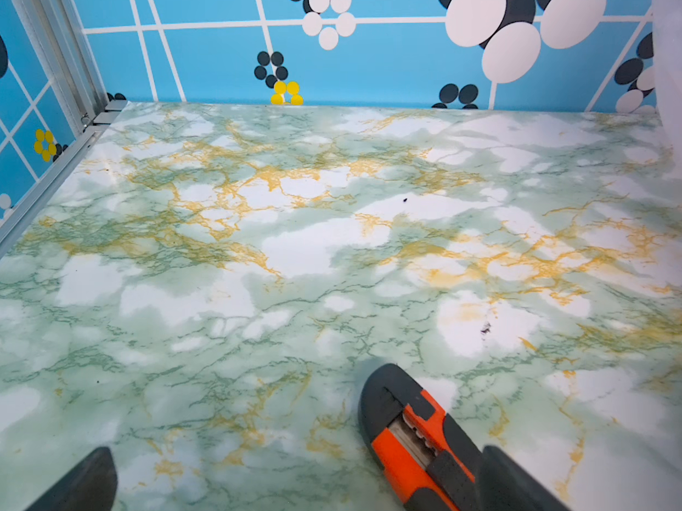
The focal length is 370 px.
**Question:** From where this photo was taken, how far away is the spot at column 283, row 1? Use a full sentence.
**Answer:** The spot at column 283, row 1 sits 36.7 centimetres from the camera.

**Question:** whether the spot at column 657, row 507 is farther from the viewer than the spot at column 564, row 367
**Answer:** No.

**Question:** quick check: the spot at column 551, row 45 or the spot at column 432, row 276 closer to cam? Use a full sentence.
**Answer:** Of the spot at column 551, row 45 and the spot at column 432, row 276, the lower depth value goes to the spot at column 432, row 276.

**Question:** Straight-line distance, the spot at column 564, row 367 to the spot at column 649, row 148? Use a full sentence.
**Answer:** As the crow flies, the spot at column 564, row 367 to the spot at column 649, row 148 is 25.9 centimetres.

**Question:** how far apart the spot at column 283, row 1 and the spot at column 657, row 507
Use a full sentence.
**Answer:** The Euclidean distance from the spot at column 283, row 1 to the spot at column 657, row 507 measures 43.4 centimetres.

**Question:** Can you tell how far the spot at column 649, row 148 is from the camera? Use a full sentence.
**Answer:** In camera coordinates, the spot at column 649, row 148 has a depth of 36.6 centimetres.

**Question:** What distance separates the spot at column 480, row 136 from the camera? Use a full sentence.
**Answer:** The spot at column 480, row 136 is at a depth of 36.5 centimetres.

